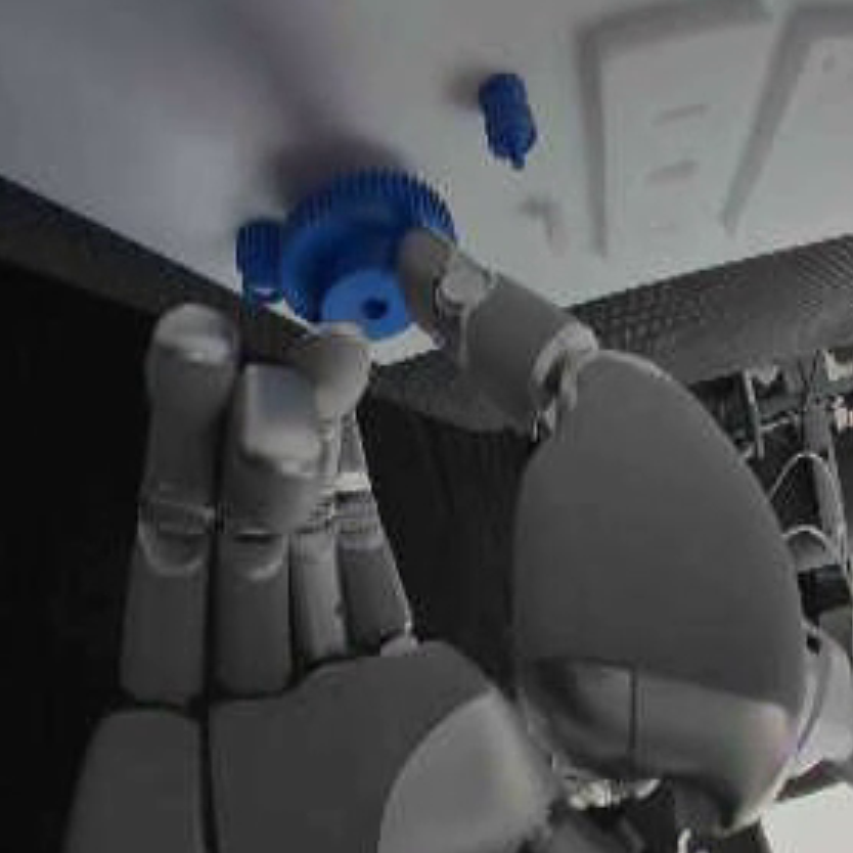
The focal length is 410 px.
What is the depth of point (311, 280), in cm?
12.7
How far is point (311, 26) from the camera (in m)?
0.08
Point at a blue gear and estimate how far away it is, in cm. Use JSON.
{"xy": [369, 247], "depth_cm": 11.8}
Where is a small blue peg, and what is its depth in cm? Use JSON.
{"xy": [504, 115], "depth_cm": 9.6}
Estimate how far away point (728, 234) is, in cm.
17.2
